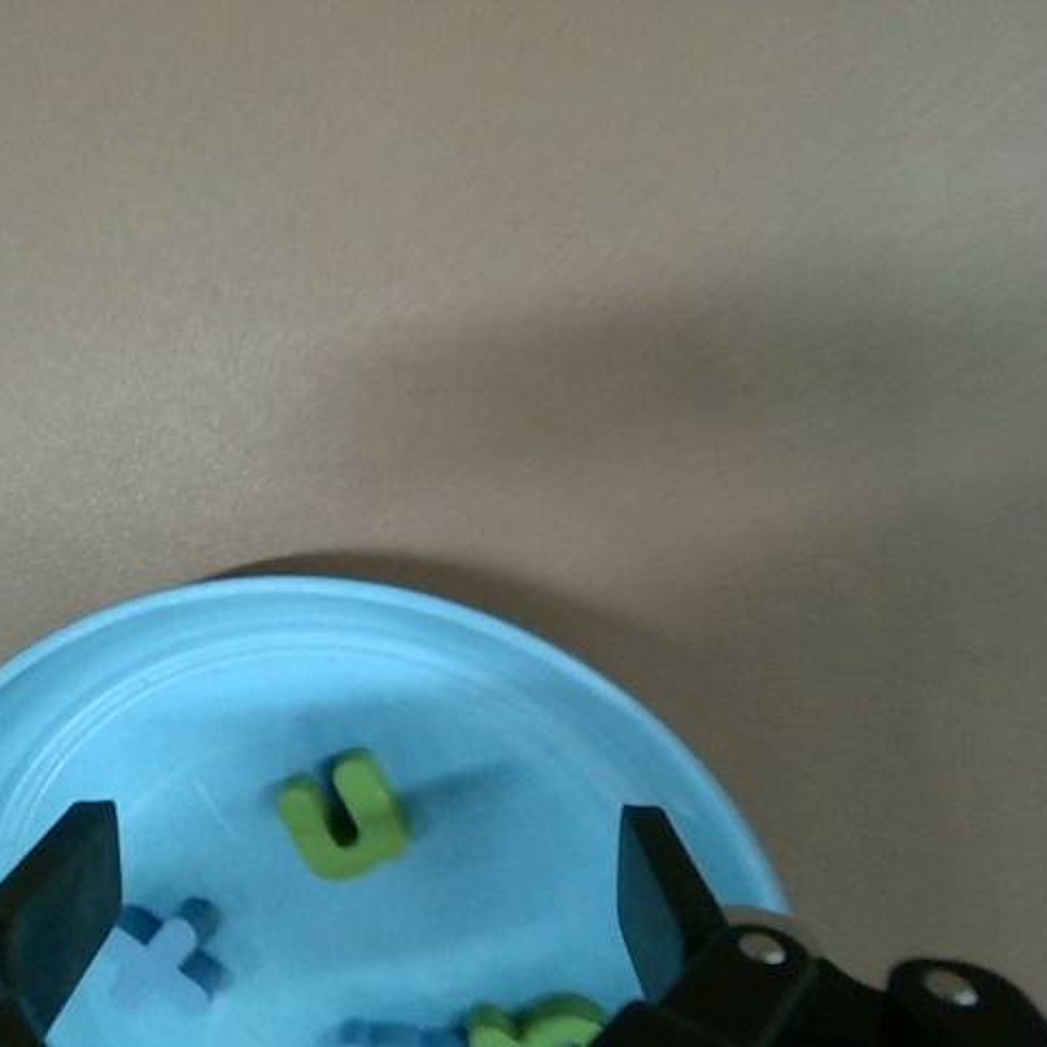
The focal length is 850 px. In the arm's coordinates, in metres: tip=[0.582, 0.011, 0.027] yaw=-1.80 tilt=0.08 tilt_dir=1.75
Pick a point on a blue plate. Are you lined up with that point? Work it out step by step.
Blue plate: pixel (112, 699)
Where the gripper would land: (378, 815)
Gap right in the picture: about -0.059 m
Gap up in the picture: about 0.024 m
Picture right, in the arm's axes = (cos(yaw), sin(yaw)) = (cos(-1.80), sin(-1.80)) = (-0.227, -0.974)
Picture up, in the arm's axes = (-sin(yaw), cos(yaw)) = (0.974, -0.227)
Move = gap right * picture right + gap up * picture up = -0.059 * (-0.227, -0.974) + 0.024 * (0.974, -0.227) = (0.037, 0.052) m
New position = tip + move = (0.582, 0.011) + (0.037, 0.052) = (0.619, 0.063) m
Length of the move = sqrt(0.037^2 + 0.052^2) = 0.064 m
Lined up (within 0.02 m)? 0.064 >= 0.02, so no
